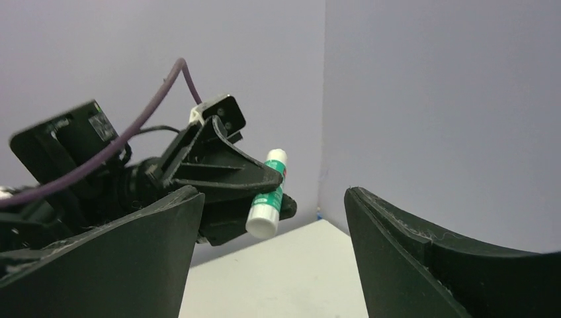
* **TCP lateral offset to the small white cap near 262,224:** 7mm to the left
